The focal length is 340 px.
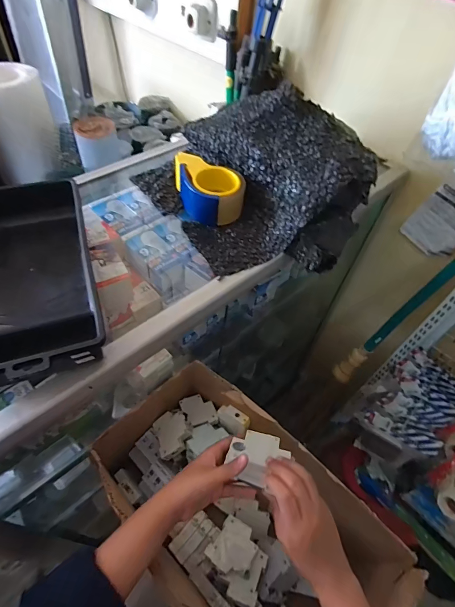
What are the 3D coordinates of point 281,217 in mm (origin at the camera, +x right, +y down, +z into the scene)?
(86, -138, 558)

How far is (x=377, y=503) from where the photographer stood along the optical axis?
3.756ft

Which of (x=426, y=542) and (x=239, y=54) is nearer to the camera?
(x=239, y=54)

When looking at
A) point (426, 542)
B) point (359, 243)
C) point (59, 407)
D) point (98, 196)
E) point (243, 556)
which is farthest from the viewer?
point (426, 542)

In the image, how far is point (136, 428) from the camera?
607 mm

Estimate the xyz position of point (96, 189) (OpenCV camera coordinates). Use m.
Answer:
(-0.273, -0.234, 0.689)

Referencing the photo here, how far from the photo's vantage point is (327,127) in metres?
0.577

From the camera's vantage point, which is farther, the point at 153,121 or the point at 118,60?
the point at 118,60

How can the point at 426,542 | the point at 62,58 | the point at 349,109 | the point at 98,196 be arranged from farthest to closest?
the point at 62,58, the point at 426,542, the point at 349,109, the point at 98,196

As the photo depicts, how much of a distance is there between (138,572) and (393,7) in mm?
1009

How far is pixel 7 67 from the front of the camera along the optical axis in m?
1.132

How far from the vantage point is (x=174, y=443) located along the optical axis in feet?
1.935

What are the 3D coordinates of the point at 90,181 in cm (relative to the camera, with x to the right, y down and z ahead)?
(-27.9, -24.5, 67.3)

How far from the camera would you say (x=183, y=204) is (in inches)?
24.28

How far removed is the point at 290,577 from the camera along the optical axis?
544 mm

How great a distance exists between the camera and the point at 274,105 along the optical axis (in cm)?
59.1

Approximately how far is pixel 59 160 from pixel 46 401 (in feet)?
2.944

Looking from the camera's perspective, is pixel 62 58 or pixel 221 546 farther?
pixel 62 58

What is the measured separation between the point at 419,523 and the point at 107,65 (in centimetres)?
209.0

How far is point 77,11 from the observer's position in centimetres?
129.4

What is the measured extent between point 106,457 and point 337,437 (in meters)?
1.080

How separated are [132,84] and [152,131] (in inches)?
17.99

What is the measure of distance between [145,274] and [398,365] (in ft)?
2.242
